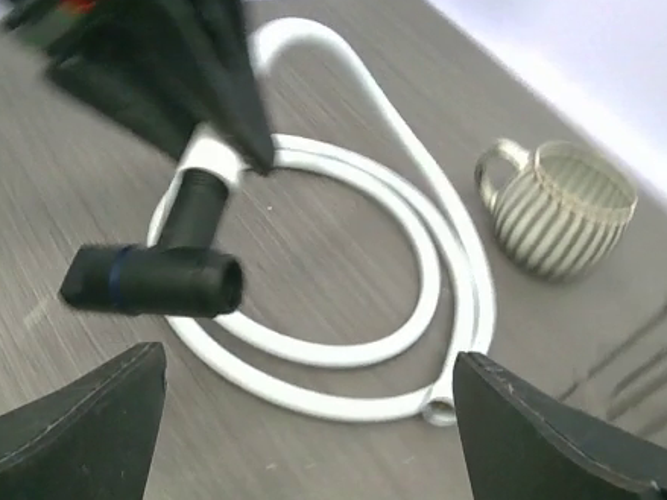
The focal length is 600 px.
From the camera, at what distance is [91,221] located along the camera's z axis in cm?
40.9

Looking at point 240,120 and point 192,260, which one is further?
point 240,120

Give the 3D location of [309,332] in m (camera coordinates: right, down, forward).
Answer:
(-0.016, 0.055, 0.396)

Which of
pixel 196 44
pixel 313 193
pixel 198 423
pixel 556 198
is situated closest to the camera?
pixel 196 44

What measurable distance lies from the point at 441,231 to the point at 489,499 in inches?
14.98

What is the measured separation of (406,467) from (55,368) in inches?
8.37

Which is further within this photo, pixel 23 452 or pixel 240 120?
pixel 240 120

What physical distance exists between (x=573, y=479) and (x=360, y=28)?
69.5 cm

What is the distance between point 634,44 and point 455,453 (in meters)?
0.52

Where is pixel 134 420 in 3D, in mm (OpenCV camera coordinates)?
(-42, 36, 123)

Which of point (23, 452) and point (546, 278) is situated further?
point (546, 278)

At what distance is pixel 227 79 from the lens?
215mm

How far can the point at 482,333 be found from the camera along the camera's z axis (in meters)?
0.42

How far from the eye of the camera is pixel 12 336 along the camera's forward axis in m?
0.34

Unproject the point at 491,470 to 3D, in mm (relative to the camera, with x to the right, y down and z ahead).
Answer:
(31, 43, 113)

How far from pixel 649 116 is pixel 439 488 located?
512mm

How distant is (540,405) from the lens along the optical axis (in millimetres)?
101

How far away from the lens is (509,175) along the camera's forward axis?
538mm

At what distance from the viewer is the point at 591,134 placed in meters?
0.70

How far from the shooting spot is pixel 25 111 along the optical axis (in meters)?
0.46

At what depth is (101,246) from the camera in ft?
0.68

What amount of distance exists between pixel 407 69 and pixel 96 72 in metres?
0.51

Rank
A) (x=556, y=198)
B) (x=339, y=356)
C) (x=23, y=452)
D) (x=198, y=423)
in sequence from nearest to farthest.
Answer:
1. (x=23, y=452)
2. (x=198, y=423)
3. (x=339, y=356)
4. (x=556, y=198)
